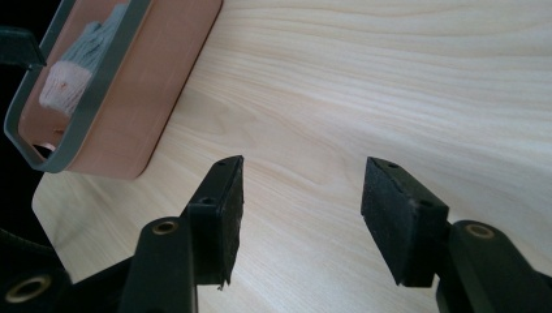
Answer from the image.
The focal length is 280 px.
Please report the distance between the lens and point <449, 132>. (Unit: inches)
6.6 inches.
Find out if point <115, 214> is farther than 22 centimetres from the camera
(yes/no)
Yes.
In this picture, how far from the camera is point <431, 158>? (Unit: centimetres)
16.9 centimetres.
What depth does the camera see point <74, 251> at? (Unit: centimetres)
35.2 centimetres.
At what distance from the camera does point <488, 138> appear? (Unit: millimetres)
156 millimetres.
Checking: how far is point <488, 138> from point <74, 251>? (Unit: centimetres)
43.8 centimetres.
